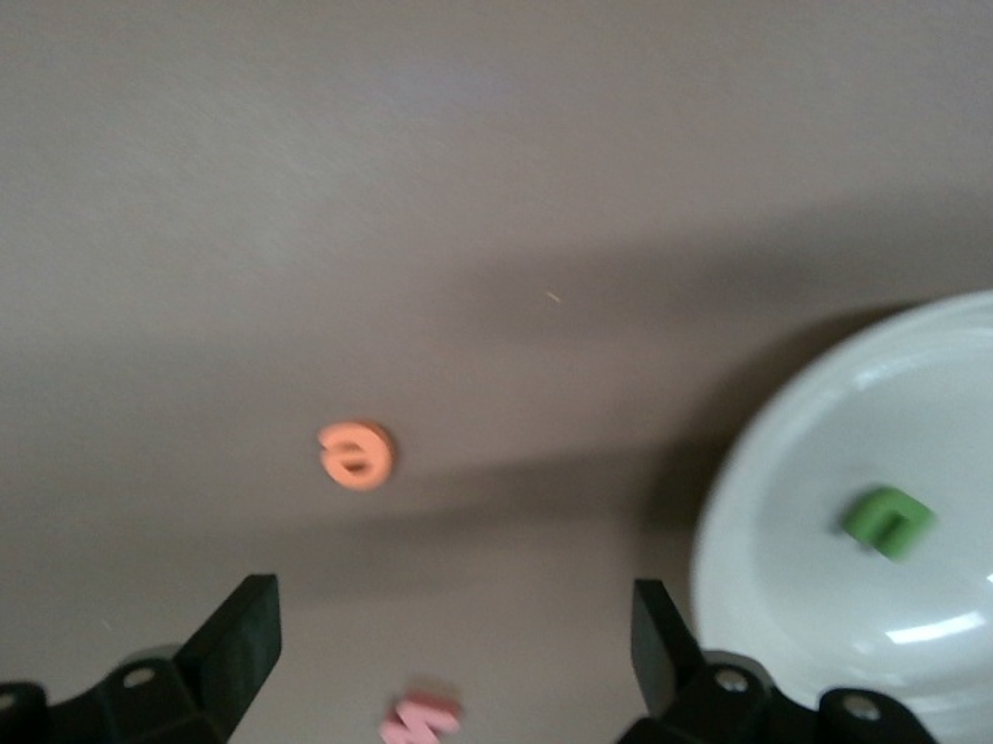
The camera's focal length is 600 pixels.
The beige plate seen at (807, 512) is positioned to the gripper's right.
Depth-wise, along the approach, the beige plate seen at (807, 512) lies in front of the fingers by 2.4 in.
